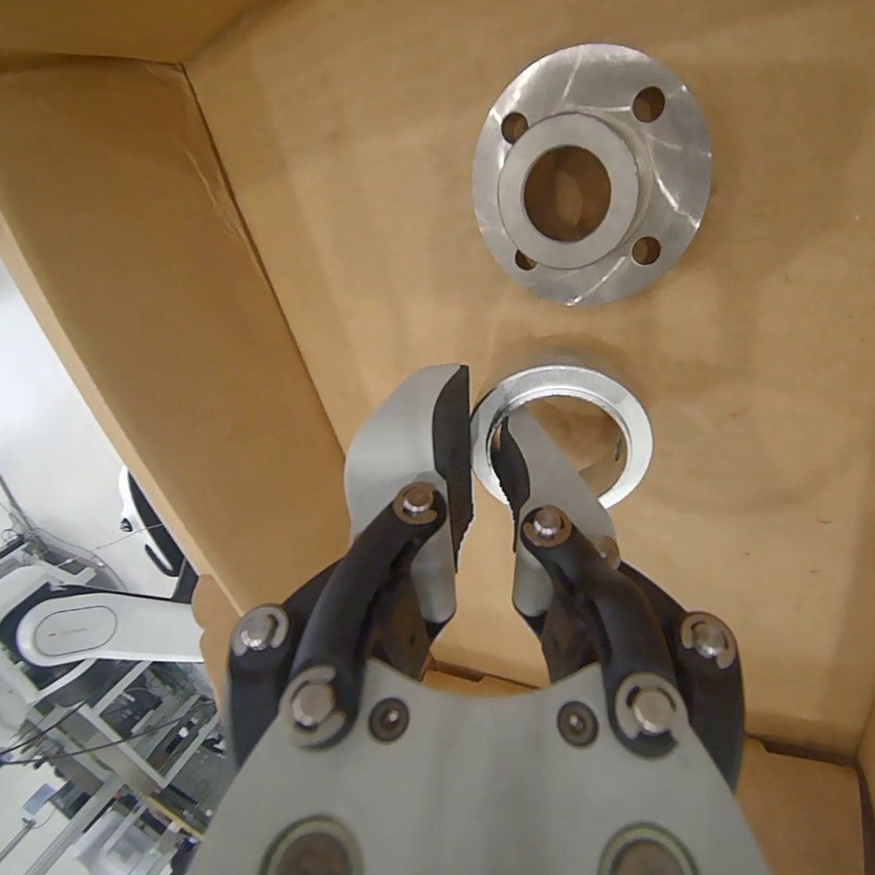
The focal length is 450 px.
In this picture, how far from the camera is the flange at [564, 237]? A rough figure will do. 10 cm
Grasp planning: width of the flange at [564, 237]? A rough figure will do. 5 cm
